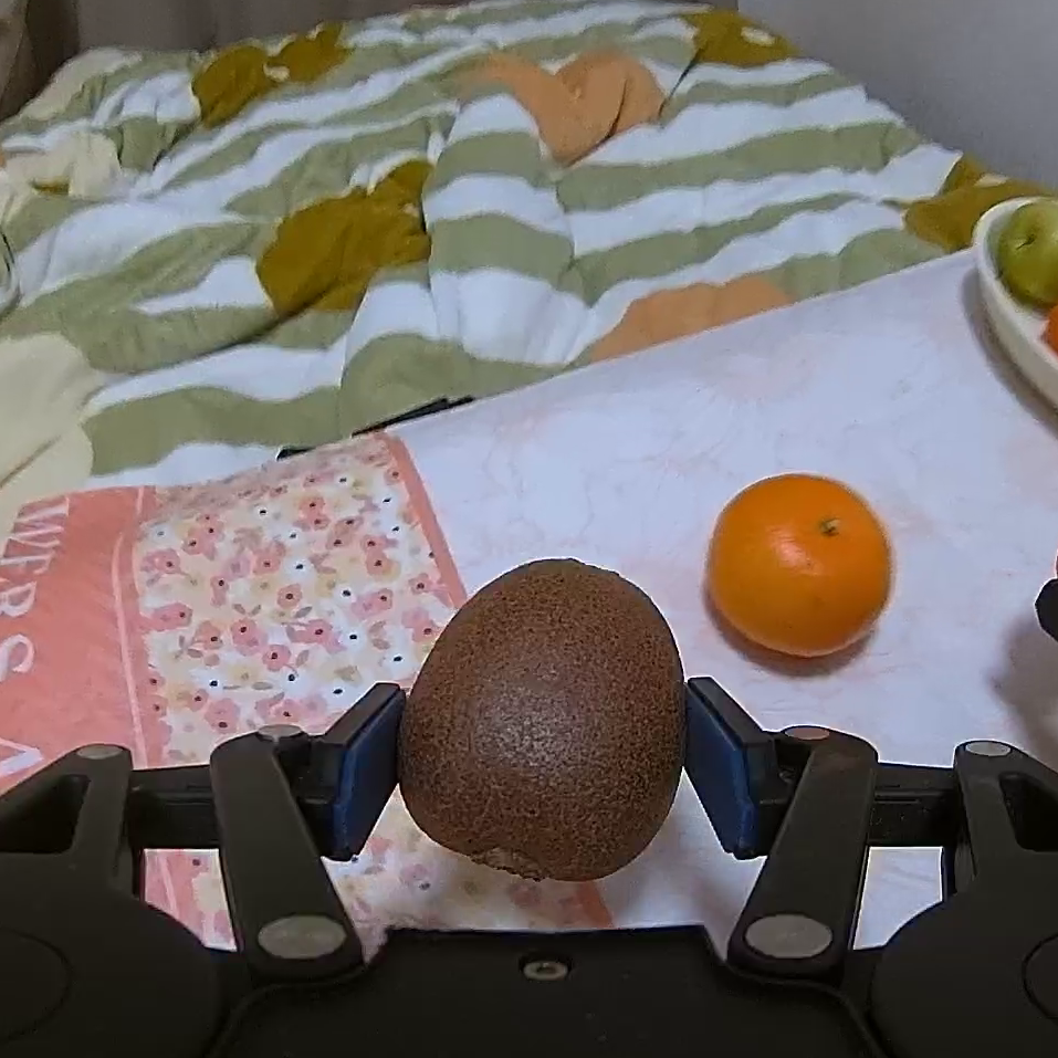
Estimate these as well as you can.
Operator: how far away is the kiwi near (543, 712) from the camera in this shot
Robot: 13.1 centimeters.
Operator: Edge to edge, how wide is the kiwi near (543, 712)?
Robot: 4.8 centimeters.
